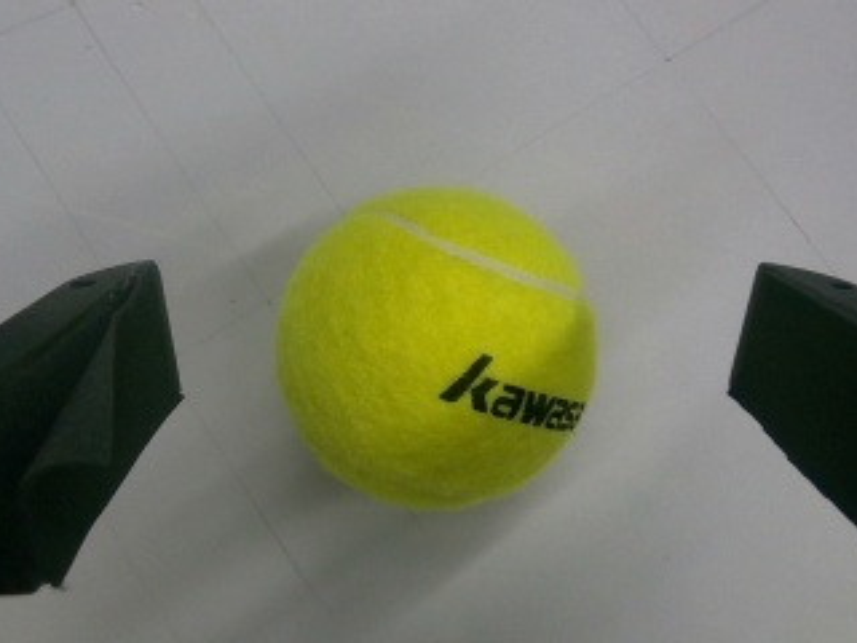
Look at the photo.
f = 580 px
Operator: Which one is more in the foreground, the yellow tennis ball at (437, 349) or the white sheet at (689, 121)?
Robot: yellow tennis ball
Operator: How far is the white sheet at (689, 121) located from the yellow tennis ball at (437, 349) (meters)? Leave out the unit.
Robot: 0.144
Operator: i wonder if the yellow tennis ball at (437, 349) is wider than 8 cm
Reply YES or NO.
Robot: NO.
